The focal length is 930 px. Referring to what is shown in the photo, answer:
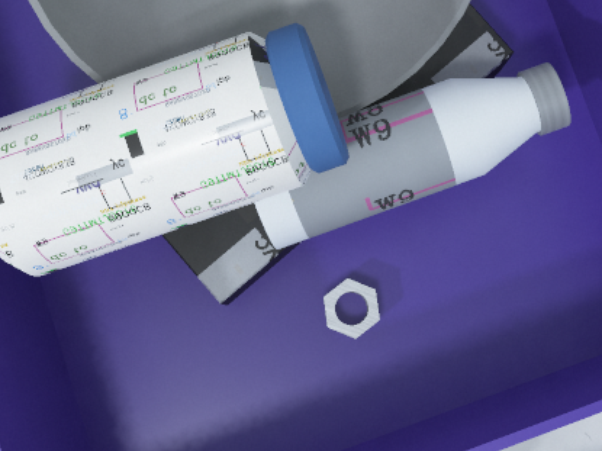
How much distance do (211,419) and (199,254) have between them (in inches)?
3.41

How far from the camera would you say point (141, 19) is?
1.294 feet

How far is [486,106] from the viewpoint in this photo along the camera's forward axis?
1.262 feet

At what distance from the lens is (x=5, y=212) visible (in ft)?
1.112

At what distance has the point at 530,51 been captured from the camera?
1.573 ft

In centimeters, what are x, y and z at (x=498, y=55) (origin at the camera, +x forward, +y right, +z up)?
(44.1, 9.5, 8.2)

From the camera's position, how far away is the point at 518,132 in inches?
15.37

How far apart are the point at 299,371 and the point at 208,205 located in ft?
0.480

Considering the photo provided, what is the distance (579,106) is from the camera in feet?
1.562

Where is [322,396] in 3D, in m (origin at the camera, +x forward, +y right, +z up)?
(0.463, 0.011, -0.084)

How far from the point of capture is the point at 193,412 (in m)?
0.463

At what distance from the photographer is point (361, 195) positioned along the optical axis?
0.390 m

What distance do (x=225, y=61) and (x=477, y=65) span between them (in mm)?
155
